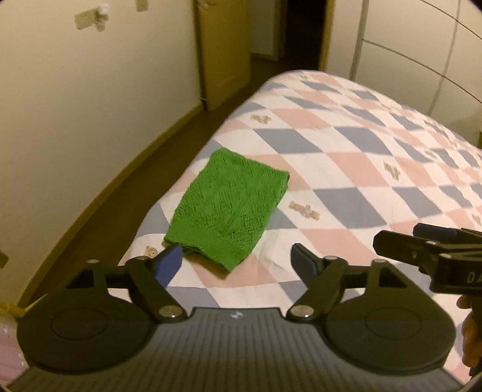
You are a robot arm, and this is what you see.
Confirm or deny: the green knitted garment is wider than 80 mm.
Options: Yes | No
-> Yes
